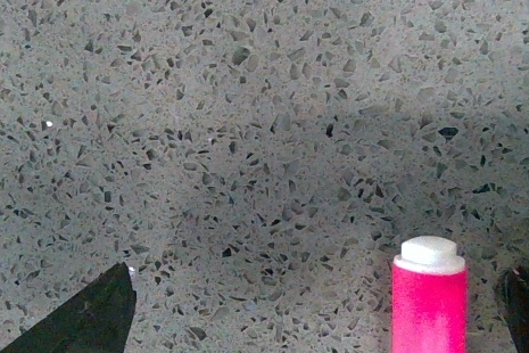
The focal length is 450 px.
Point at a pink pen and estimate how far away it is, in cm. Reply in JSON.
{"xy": [428, 272], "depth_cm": 9.3}
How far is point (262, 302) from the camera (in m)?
0.111
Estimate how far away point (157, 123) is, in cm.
11.2
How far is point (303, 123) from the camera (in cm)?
10.6
